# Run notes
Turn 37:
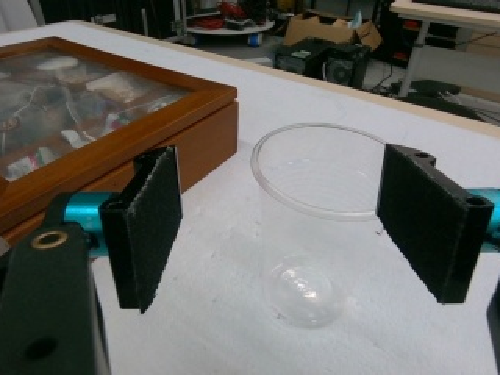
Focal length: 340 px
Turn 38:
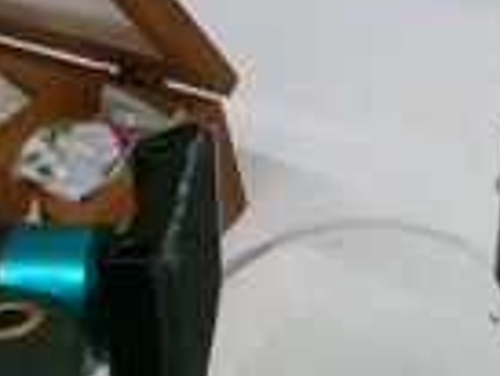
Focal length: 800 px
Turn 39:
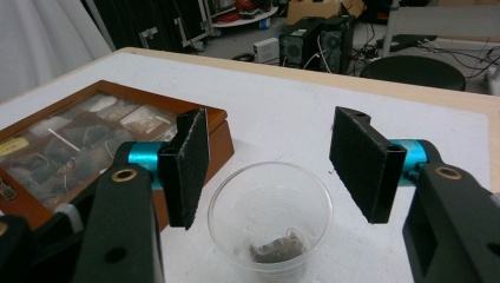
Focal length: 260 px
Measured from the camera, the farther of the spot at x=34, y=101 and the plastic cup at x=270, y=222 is the spot at x=34, y=101.
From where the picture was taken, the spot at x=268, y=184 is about 0.178 m away.
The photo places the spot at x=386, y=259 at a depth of 0.201 m.
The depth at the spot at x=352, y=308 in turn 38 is 0.167 m.
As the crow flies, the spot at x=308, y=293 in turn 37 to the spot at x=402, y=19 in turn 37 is 2.816 m.
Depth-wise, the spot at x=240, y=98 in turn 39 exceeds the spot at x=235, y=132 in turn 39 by 0.068 m.
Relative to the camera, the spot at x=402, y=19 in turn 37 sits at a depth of 2.436 m.
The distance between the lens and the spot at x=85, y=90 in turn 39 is 0.388 m.
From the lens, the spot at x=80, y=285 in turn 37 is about 0.057 m away.
